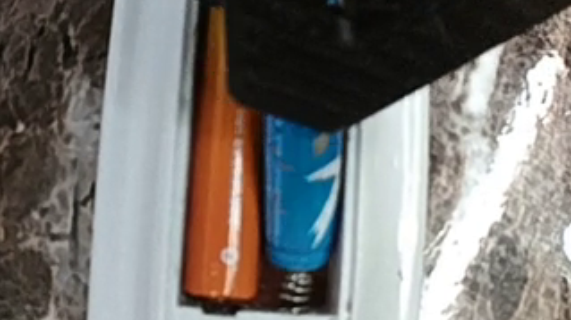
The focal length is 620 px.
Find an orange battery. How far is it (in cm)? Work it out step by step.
Location: (221, 245)
Edge pixels: (222, 9), (222, 301)
Size in the image = 301 − 9 = 292 px
True size ≈ 4.1 cm
Depth = focal length × true size ÷ size in the image = 620 × 4.1 ÷ 292 = 8.7 cm
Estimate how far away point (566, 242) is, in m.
0.10
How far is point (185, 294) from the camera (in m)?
0.08
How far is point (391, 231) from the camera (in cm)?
8.2
